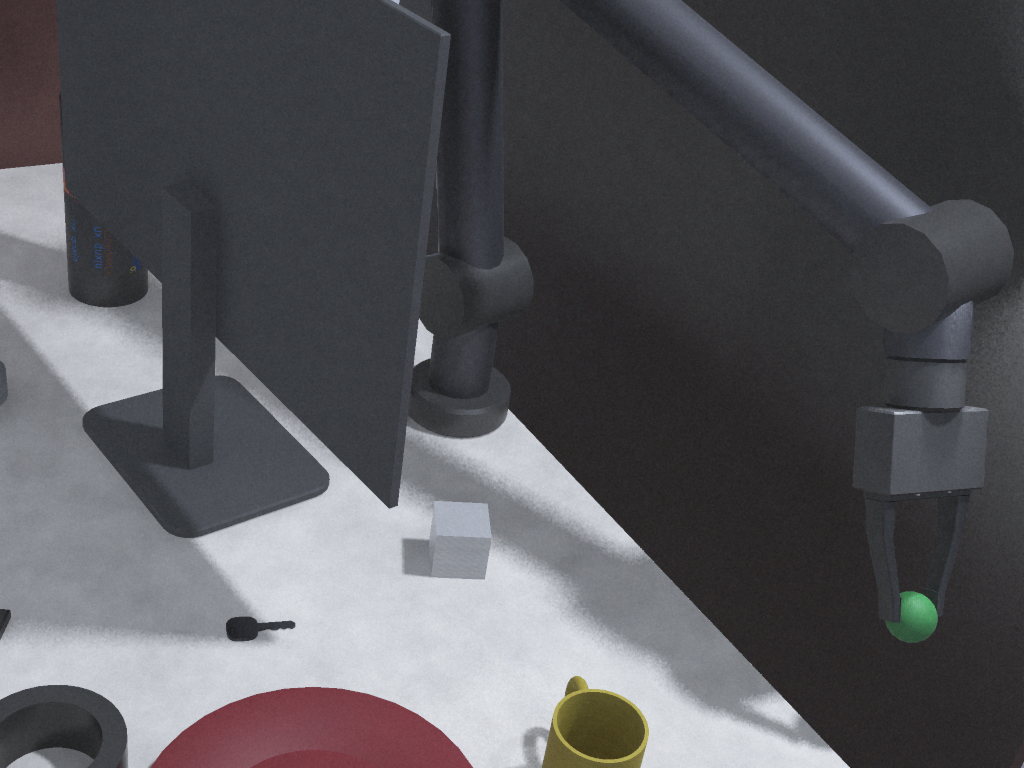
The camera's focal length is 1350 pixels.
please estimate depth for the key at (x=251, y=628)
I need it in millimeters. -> 1122
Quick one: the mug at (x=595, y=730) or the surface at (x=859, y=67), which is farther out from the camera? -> surface at (x=859, y=67)
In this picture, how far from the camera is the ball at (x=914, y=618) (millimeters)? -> 1040
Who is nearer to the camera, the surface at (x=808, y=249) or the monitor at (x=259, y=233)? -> monitor at (x=259, y=233)
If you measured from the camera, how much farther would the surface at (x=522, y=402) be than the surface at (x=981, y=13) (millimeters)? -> 760
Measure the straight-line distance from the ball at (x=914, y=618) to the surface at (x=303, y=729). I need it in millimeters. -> 477
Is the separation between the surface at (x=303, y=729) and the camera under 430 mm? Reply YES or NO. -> NO
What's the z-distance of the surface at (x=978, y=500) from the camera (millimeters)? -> 1210
